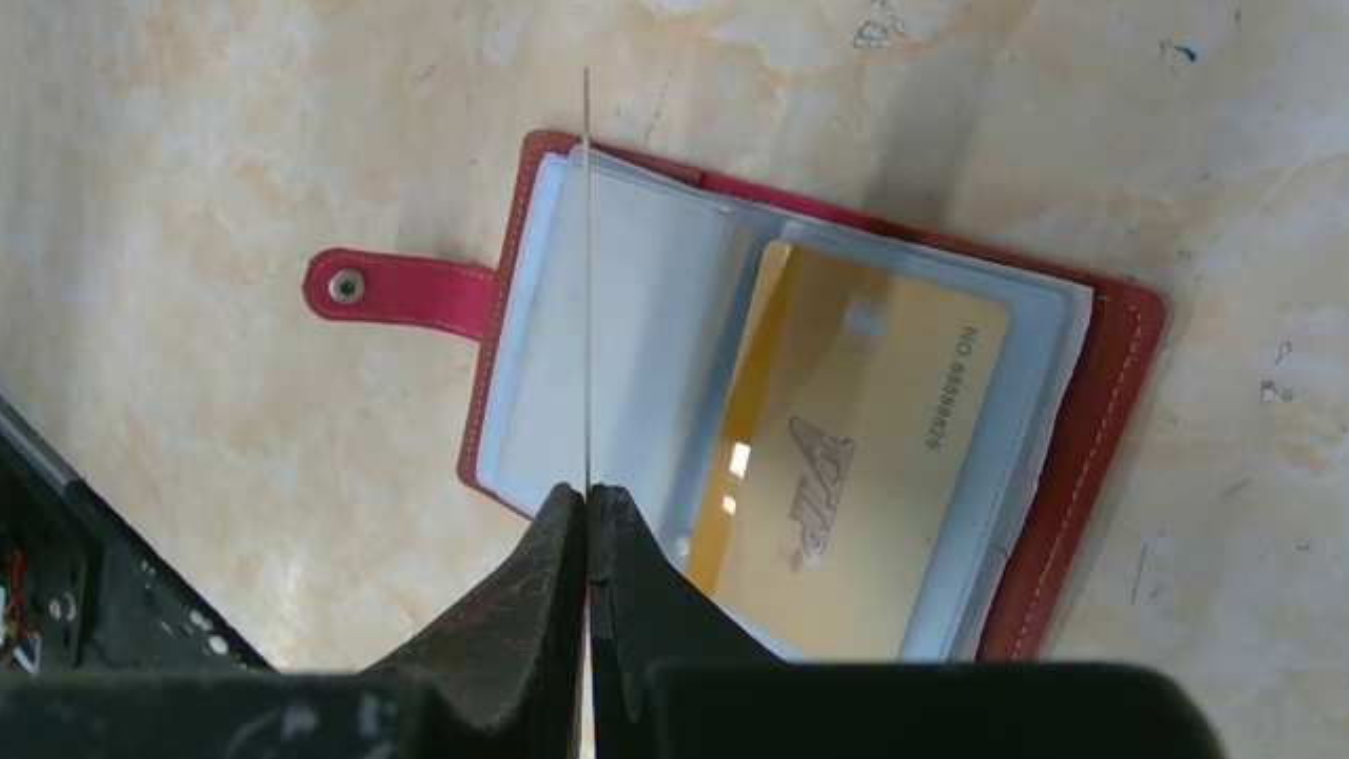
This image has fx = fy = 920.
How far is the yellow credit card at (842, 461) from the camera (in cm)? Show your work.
Real size ≈ 5.2 cm
Edge pixels: (721, 427), (952, 493)
Size in pixels = √((952 - 721)² + (493 - 427)²) = 240 px
Distance = focal length · real size / size in pixels = 920 · 5.2 / 240 = 19.9 cm
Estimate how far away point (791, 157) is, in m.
0.205
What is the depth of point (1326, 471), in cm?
15.1
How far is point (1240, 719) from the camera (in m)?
0.161
